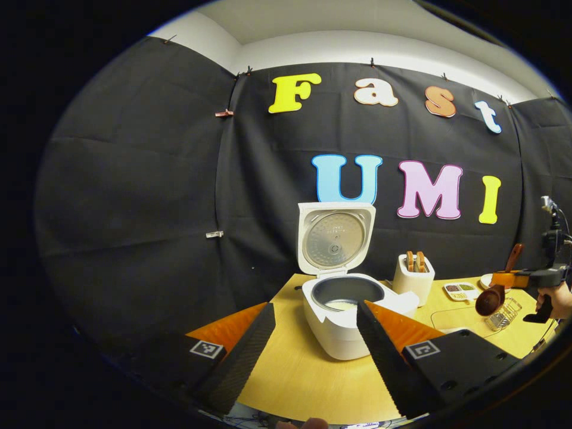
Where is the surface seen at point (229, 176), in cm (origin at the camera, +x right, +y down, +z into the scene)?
(-30.8, -22.8, 97.4)

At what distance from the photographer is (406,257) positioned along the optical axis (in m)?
0.638

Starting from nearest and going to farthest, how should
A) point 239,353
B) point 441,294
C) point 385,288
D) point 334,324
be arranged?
point 239,353, point 334,324, point 385,288, point 441,294

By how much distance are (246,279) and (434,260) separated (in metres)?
1.013

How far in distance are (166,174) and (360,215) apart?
77.7cm

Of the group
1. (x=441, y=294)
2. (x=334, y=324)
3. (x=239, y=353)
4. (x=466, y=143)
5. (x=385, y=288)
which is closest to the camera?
(x=239, y=353)

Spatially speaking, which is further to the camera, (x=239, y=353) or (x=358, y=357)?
(x=358, y=357)

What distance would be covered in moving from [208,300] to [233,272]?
0.234 meters

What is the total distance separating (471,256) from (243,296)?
131.8 centimetres

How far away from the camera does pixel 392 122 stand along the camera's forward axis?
2.395ft

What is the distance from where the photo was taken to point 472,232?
2.061 feet

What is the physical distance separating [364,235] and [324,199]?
13.86 inches

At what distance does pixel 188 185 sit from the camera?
0.803 meters

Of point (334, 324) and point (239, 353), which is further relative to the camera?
point (334, 324)

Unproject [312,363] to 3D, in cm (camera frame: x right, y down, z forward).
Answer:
(4.6, 40.6, 32.3)

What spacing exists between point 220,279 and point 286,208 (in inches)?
22.41

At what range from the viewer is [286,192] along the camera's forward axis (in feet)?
3.003

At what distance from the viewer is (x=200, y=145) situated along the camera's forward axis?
0.838 metres

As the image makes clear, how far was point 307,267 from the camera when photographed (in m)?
0.552

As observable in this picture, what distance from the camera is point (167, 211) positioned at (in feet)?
2.308

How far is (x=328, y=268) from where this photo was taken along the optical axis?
56.8cm

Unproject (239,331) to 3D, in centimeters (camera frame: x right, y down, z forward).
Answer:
(-3.3, 8.3, 9.7)

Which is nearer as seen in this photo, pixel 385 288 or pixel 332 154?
pixel 385 288
